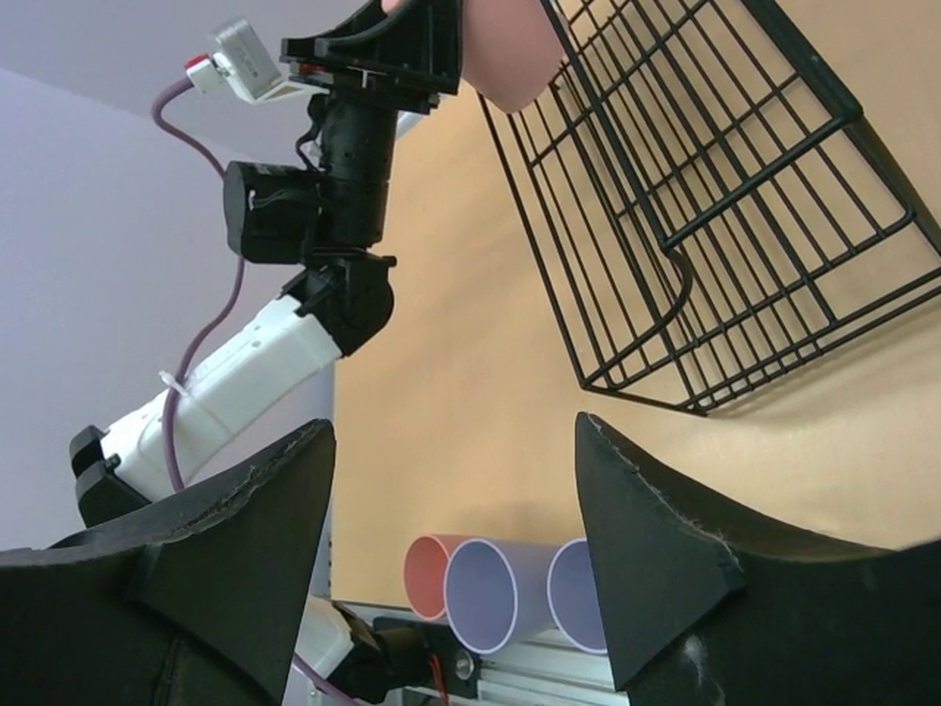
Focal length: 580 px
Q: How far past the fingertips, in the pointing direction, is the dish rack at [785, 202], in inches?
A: About 12 inches.
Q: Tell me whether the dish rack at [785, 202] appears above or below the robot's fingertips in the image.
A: In the image, the dish rack at [785, 202] is above the robot's fingertips.
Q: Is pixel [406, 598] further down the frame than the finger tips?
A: Yes.
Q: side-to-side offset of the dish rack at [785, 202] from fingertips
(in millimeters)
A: My estimate is 252 millimeters right.
